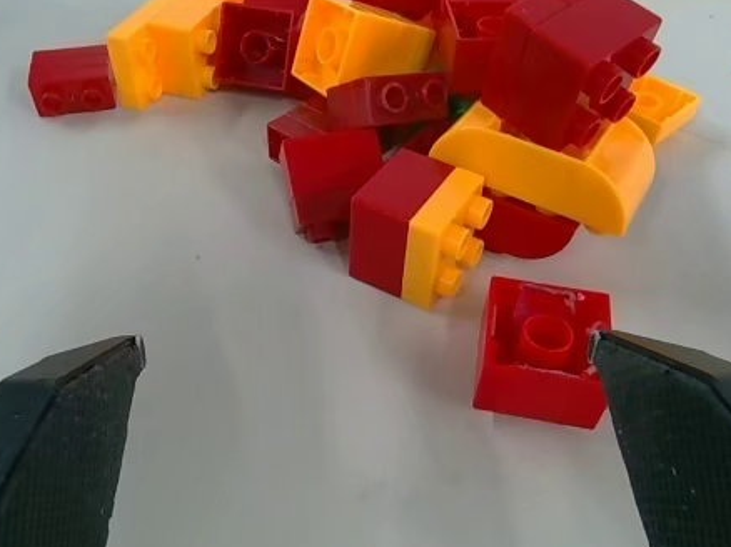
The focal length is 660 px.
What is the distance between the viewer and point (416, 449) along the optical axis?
0.525 feet

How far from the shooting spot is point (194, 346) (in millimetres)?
179

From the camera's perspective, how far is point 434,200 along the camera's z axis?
0.594 feet

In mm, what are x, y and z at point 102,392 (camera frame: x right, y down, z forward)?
(-34, 16, 84)

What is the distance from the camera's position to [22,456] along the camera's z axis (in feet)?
0.204

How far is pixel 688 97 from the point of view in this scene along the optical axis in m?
0.242

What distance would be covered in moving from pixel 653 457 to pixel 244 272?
0.451ft

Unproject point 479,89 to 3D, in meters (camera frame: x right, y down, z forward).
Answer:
(0.034, -0.055, 0.200)

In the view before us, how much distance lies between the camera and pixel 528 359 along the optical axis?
0.520 ft

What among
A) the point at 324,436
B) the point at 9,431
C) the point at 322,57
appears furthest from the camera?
the point at 322,57

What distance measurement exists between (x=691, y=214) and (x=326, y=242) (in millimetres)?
123

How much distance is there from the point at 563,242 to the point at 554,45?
60mm

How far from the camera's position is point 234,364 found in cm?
17.5

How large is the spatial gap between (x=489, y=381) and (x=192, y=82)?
163 millimetres

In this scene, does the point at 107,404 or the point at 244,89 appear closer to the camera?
the point at 107,404

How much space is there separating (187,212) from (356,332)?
7.3 cm

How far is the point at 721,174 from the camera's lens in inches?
9.46

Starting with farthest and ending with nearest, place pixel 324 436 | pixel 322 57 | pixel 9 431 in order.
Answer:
1. pixel 322 57
2. pixel 324 436
3. pixel 9 431

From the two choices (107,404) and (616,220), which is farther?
(616,220)

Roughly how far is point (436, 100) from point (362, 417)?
0.329 ft

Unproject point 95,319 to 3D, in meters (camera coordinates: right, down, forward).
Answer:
(-0.076, 0.013, 0.183)

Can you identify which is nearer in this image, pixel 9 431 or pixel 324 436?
pixel 9 431

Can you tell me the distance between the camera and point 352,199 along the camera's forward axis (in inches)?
7.11
